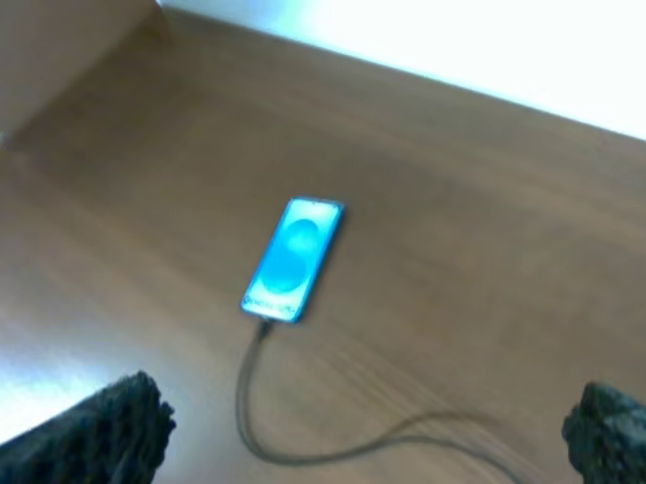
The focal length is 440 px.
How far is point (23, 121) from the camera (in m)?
0.81
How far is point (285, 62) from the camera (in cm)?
74.6
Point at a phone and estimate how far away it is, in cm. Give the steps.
Position in the image: (284, 280)
Endpoints: (266, 317), (319, 199)
Size in the image = sqrt((319 - 266)**2 + (317 - 199)**2) = 129 px
True size ~ 16.2 cm
Depth = focal length * true size / size in the image = 440 * 16.2 / 129 = 55.3 cm
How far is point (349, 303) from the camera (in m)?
0.49
